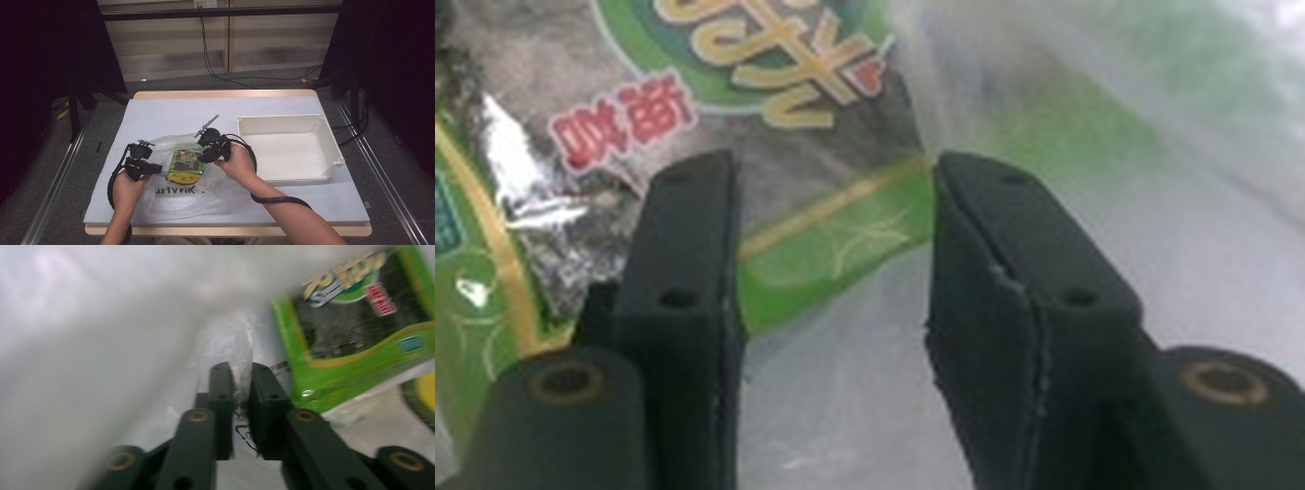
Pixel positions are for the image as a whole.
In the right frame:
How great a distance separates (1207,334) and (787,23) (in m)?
0.082

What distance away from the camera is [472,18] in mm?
140

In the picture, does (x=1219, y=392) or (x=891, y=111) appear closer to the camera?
(x=1219, y=392)

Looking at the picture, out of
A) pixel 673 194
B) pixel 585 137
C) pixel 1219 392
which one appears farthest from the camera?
pixel 585 137

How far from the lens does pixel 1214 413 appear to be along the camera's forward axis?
0.223ft

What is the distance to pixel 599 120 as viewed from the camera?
0.139 meters

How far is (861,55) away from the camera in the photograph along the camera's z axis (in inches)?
5.73

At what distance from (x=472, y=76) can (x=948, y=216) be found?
85 millimetres

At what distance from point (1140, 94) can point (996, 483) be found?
0.342ft

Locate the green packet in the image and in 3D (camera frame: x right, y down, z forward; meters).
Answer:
(634, 46), at (-0.037, -0.031, 0.142)

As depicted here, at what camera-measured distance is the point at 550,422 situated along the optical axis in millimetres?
65

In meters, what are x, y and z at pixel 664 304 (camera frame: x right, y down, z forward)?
(-0.017, 0.005, 0.077)

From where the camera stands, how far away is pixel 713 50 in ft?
0.469

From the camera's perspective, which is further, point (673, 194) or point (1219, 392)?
point (673, 194)

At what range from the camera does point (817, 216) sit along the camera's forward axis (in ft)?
0.452

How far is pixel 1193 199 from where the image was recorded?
0.538 feet

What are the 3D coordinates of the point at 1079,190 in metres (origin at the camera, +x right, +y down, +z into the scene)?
(0.034, -0.009, 0.162)
